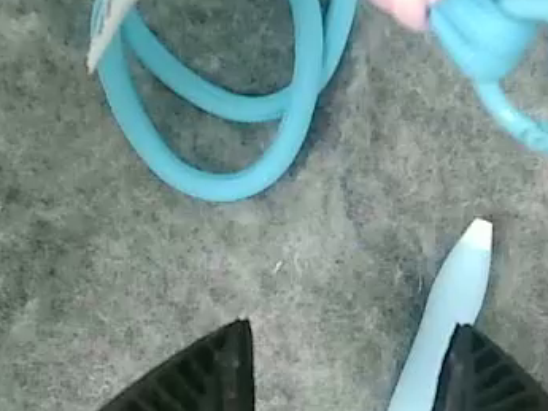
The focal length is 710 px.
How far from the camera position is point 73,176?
158mm

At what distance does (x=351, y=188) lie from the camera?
15.5cm

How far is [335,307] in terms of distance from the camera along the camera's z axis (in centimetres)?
15.8

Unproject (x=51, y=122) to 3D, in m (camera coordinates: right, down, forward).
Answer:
(-0.047, -0.018, 0.157)

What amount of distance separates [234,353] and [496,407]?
43 mm

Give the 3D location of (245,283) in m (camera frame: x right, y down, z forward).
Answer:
(-0.006, 0.017, 0.159)

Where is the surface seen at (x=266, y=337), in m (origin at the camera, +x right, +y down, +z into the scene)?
(-0.002, 0.030, 0.160)

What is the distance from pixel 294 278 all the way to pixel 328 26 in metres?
0.055

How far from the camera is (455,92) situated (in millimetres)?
152

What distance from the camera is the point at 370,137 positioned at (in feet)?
0.505

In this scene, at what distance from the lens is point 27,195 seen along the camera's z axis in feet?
0.523

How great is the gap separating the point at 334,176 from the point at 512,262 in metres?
0.044

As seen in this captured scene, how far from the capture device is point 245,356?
0.403ft

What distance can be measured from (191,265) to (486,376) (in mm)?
71

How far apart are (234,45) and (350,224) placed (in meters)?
0.046

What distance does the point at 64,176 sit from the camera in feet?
0.520

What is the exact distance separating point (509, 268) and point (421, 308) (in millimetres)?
21

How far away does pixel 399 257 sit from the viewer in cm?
15.6
